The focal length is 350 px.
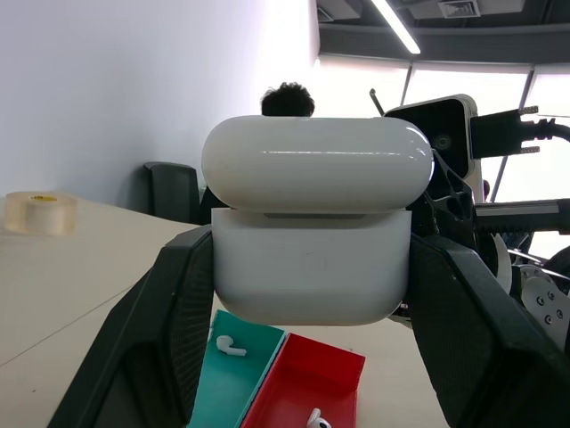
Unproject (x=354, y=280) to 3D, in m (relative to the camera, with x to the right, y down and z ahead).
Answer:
(0.018, 0.015, 0.086)

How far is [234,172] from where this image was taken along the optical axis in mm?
77

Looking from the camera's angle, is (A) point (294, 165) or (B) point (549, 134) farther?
(B) point (549, 134)

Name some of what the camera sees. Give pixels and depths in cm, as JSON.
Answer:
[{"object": "white case", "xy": [311, 268], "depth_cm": 8.7}, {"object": "teal tray", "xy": [233, 375], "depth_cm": 33.7}]

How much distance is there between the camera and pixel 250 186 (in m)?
0.079

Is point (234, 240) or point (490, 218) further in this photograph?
point (490, 218)

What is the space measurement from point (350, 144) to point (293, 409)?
0.960ft

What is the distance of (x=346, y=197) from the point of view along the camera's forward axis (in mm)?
79

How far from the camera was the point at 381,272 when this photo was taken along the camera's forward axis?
0.280ft

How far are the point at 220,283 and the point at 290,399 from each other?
0.890 ft

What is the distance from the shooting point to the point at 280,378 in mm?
338

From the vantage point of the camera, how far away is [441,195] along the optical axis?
15.4 centimetres

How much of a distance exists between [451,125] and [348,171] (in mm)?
134

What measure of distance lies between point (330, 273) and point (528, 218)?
0.105m

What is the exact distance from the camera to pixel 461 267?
0.228 ft

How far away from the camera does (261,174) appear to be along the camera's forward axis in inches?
3.03

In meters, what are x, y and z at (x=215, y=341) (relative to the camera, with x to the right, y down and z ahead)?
(-0.073, 0.135, 0.381)
